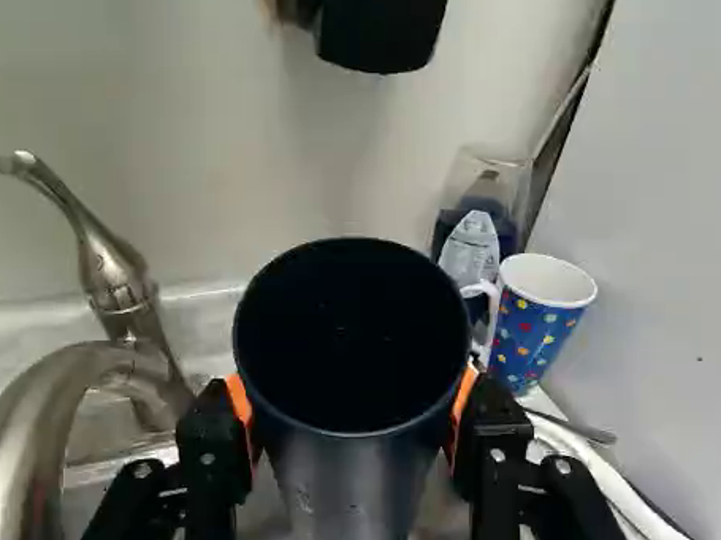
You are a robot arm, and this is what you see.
A straight line from the surface at (x=19, y=385) to the white brush handle at (x=652, y=521) would be 44.3 centimeters long.
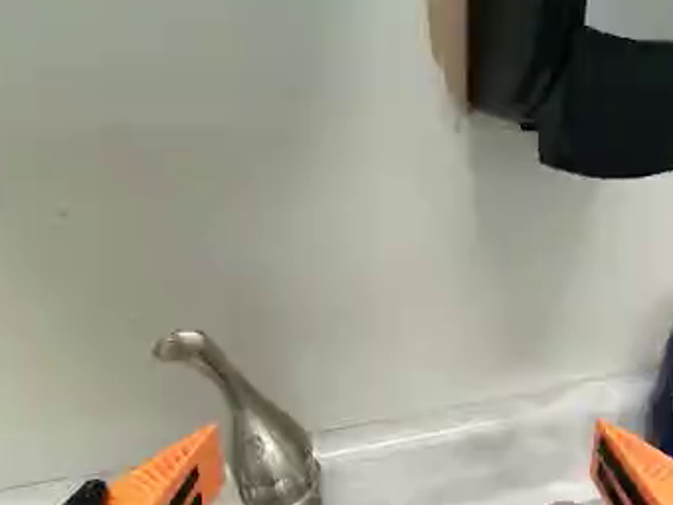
A straight line from the soap dispenser at (x=650, y=10) to the surface at (x=493, y=321) would be 22.7 centimeters long.
